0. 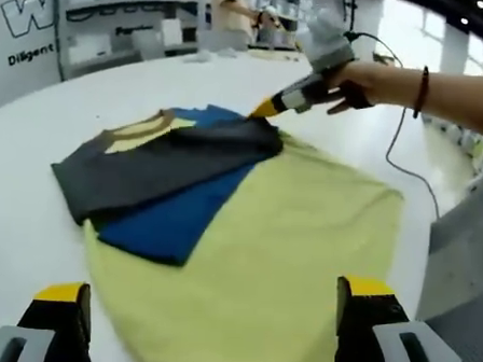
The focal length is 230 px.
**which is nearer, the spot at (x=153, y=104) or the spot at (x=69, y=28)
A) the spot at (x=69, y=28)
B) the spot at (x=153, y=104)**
B

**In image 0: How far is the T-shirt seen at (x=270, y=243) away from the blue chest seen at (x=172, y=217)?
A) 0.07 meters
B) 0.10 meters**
B

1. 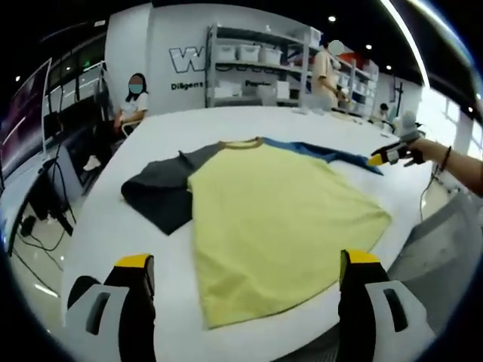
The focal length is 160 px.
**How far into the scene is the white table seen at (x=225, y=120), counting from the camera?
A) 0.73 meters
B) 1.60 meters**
A

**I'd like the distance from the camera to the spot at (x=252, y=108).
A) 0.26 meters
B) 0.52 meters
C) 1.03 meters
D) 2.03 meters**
C

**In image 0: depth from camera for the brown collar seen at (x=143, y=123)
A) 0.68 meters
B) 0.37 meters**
B

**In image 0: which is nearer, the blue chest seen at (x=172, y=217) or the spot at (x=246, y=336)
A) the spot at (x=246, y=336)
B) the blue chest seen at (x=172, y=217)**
A

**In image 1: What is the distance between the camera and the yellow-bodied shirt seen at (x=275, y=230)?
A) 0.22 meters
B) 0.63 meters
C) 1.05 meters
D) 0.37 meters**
A

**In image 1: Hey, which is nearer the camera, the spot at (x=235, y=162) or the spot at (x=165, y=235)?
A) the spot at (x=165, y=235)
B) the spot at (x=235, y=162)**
A

